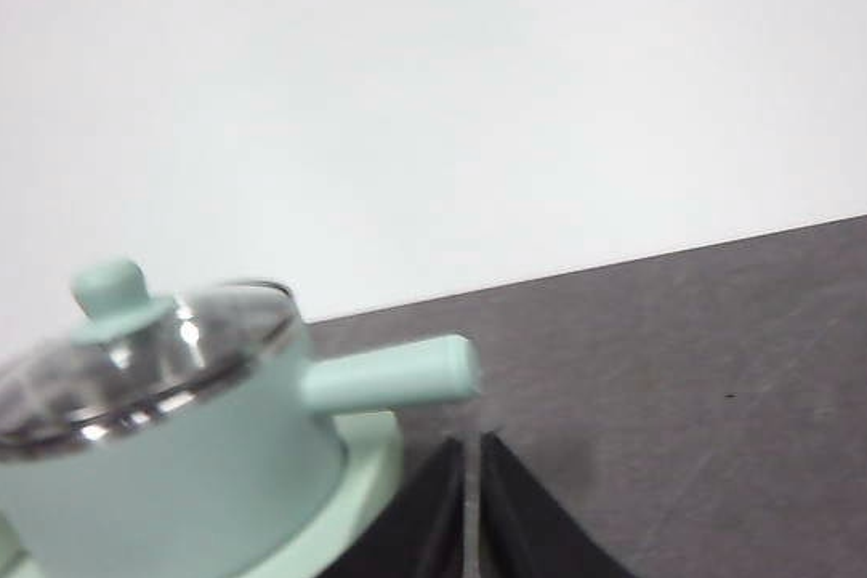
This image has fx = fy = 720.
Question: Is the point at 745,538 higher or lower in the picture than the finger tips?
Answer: lower

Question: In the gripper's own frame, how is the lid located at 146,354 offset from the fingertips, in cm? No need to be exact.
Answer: 14 to the left, 7 down, 19 forward

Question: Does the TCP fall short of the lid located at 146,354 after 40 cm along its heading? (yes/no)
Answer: no

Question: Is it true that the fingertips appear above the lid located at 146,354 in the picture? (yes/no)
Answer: no

